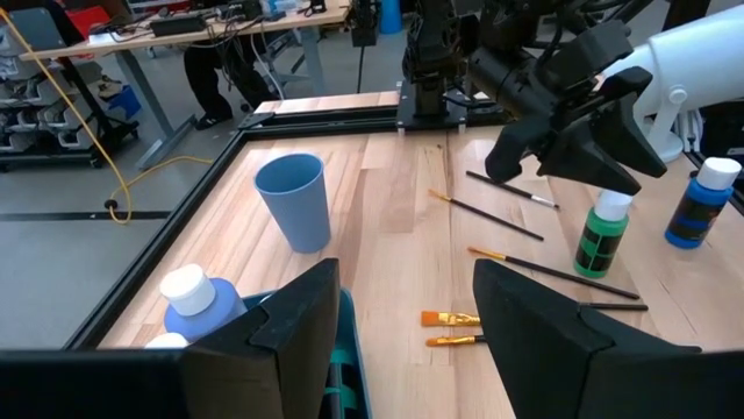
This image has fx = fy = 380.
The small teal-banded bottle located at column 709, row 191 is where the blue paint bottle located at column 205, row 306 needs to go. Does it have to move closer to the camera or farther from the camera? farther
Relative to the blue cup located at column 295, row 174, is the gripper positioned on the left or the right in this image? right
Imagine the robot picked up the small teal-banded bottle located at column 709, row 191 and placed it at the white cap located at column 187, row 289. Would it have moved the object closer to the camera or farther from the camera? closer
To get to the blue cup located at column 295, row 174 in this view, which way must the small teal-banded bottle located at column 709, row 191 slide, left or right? left
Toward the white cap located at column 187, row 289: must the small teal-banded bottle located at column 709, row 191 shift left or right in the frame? left
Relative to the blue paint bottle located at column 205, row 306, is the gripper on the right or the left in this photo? right
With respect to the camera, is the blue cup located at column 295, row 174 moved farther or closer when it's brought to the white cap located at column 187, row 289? closer
